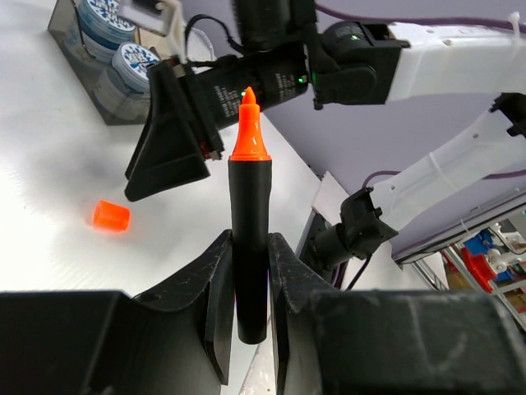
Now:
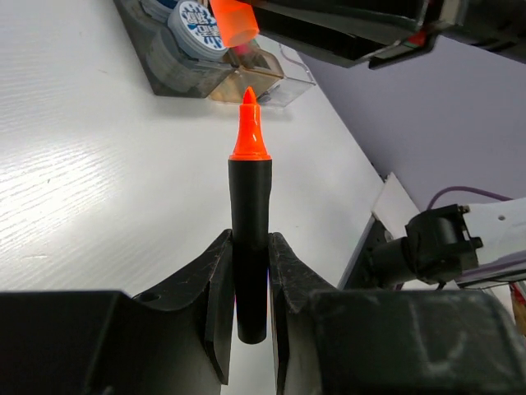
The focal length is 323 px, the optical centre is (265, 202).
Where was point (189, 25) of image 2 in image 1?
[131, 64]
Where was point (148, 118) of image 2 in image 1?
[103, 146]
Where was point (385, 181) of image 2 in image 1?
[321, 179]
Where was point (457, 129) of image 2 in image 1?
[373, 128]
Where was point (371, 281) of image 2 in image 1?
[317, 265]
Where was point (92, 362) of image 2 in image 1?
on the gripper
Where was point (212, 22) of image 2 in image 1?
[151, 59]
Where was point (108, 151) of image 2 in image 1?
[72, 177]
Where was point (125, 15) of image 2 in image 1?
[71, 57]
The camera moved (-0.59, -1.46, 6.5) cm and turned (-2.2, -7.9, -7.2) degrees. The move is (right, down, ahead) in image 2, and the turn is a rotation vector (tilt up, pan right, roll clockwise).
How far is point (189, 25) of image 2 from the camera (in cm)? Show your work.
In image 1: (131, 64)
Lens distortion: small
Without the rotation = (131, 64) rotated by (2.2, 7.9, 7.2) degrees = (197, 43)
Shift in y = 43 - 25 = 18 px
Pixels from centre = 43 - 202 = -159 px
Depth = (focal length * move down - pixels from centre * move ahead) / shift = (323 * (-1.46) - (-159) * 6.5) / 18 = (-471.58 - (-1033.5)) / 18 = 561.92 / 18 = 31.2 cm
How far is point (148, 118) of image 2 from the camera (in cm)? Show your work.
In image 1: (103, 146)
Lens distortion: small
Without the rotation = (103, 146) rotated by (2.2, 7.9, 7.2) degrees = (163, 120)
Shift in x = 163 - 148 = 15 px
Pixels from centre = 163 - 265 = -102 px
Depth = (focal length * move right - pixels from centre * move ahead) / shift = (323 * (-0.59) - (-102) * 6.5) / 15 = (-190.57 - (-663)) / 15 = 472.43 / 15 = 31.5 cm
